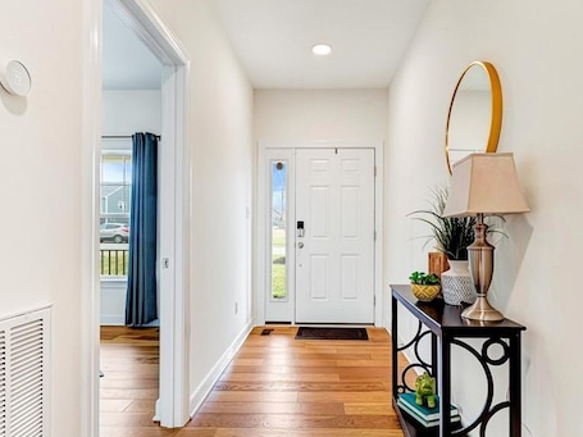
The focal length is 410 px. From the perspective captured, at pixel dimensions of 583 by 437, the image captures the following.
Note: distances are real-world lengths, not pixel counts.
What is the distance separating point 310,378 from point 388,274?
1.73m

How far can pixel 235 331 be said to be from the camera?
11.6 ft

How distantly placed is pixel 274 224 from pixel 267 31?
79.9 inches

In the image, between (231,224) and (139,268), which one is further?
(139,268)

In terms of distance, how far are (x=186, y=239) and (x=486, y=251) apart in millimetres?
1496

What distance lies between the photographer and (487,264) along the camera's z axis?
1.50m

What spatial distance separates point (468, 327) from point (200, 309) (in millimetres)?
1647

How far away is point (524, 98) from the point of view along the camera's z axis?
1513 millimetres

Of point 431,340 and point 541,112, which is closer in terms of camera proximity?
point 541,112

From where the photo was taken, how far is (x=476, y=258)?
1.52 m

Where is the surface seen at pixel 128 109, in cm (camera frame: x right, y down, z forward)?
(-184, -123, 475)

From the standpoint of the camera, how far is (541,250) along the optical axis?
1.36 meters

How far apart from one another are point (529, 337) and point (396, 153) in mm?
2740

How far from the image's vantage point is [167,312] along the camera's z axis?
86.1 inches

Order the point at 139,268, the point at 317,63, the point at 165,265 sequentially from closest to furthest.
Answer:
the point at 165,265
the point at 317,63
the point at 139,268

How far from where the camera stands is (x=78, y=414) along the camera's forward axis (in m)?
1.27

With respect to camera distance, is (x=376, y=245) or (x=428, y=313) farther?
(x=376, y=245)

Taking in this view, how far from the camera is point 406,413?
217cm

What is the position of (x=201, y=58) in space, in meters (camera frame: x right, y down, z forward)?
(-0.56, -1.01, 2.64)

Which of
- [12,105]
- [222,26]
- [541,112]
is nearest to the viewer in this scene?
[12,105]

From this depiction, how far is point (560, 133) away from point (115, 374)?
311cm

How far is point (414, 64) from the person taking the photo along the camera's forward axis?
3314 millimetres

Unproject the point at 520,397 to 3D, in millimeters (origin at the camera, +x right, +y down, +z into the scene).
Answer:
(806, 631, 1390)
